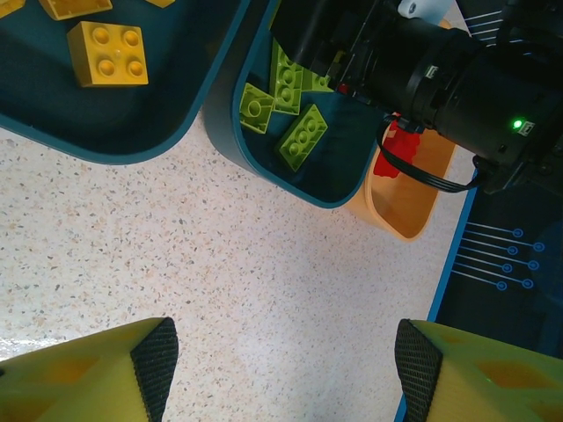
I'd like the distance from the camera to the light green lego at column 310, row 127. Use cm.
34.6 cm

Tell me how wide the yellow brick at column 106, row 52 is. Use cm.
4.4 cm

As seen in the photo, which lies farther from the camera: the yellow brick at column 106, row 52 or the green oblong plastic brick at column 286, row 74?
the green oblong plastic brick

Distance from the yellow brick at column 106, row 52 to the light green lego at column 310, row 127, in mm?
202 mm

